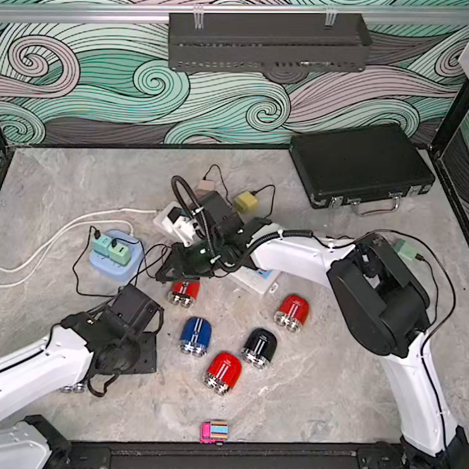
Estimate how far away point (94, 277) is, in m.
0.990
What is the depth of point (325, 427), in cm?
79.9
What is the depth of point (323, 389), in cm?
84.3
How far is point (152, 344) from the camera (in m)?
0.782
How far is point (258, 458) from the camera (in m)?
0.775
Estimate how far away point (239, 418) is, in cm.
81.0
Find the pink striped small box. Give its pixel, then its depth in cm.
(210, 433), 76.6 cm
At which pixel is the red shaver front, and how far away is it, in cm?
(224, 371), 82.9 cm
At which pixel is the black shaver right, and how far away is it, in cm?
(260, 349), 85.5 cm
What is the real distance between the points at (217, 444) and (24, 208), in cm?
68.1
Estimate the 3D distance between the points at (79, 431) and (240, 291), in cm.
39.5
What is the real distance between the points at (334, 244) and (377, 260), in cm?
5.7
